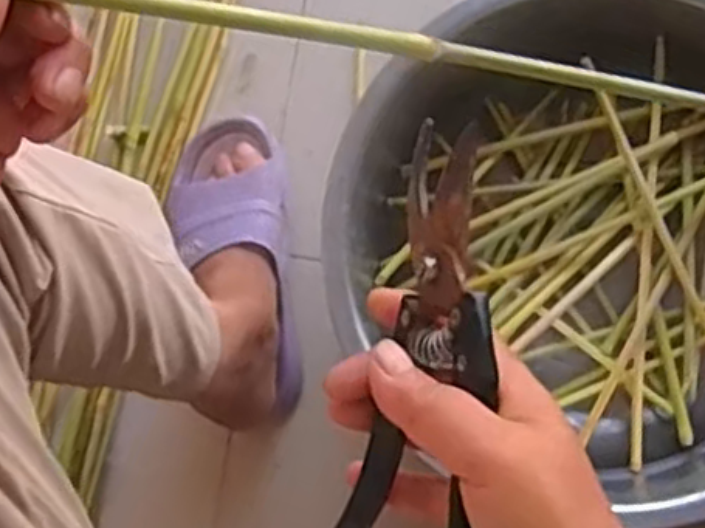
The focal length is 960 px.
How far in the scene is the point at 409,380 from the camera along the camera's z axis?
325mm

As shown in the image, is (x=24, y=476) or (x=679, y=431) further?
(x=679, y=431)

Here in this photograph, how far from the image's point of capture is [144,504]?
2.651ft

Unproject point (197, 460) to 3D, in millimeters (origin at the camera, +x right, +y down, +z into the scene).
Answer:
(-122, 158, 801)

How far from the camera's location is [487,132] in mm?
762

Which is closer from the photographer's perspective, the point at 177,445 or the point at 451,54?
the point at 451,54

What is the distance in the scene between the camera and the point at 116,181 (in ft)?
2.06

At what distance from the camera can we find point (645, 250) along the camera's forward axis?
709 millimetres

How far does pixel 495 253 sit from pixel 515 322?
61mm

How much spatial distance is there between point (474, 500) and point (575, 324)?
1.476ft

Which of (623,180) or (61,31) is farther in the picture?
(623,180)

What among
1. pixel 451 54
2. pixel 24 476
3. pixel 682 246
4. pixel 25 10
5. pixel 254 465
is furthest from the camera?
pixel 254 465

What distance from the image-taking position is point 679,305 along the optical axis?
27.99 inches

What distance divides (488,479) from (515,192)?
47.6cm

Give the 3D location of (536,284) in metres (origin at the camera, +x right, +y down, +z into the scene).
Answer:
(0.143, 0.016, 0.731)

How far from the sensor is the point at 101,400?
2.630 feet

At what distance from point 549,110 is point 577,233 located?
4.05 inches

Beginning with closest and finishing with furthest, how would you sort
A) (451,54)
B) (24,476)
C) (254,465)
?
(451,54), (24,476), (254,465)

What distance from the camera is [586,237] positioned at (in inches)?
28.95

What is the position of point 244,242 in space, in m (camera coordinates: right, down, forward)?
(-0.081, -0.017, 0.750)

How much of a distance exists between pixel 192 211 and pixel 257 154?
7.0cm

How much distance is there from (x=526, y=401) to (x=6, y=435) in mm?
221

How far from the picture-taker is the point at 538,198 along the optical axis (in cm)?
74.6
